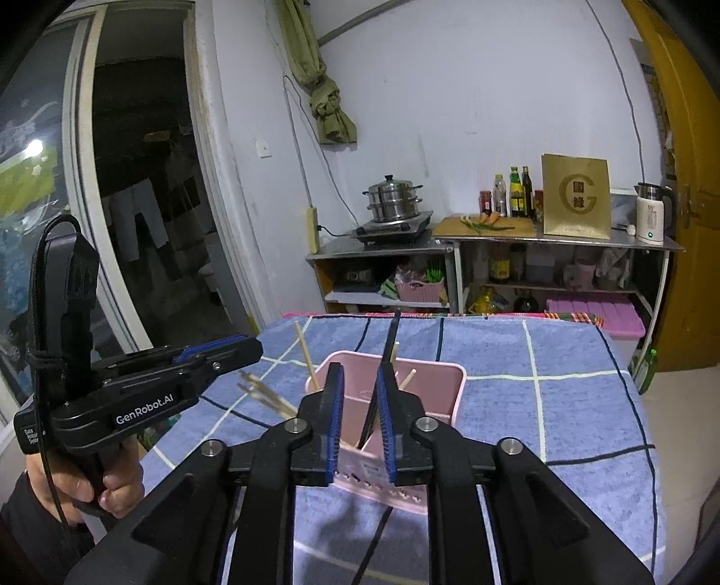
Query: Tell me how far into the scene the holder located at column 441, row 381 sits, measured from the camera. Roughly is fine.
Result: 10 in.
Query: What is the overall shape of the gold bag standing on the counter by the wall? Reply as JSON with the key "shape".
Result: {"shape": "rectangular"}
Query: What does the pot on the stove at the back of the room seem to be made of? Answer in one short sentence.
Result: The pot seems to be made of shiny metal.
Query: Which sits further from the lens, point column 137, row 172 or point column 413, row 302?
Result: Point column 137, row 172.
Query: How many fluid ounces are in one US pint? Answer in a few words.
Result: 16 fluid ounces
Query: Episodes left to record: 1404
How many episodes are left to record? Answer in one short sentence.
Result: There are 1404 episodes left to record.
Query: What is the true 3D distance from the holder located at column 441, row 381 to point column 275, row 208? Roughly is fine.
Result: 46 in.
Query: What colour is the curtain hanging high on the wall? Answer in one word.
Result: Green
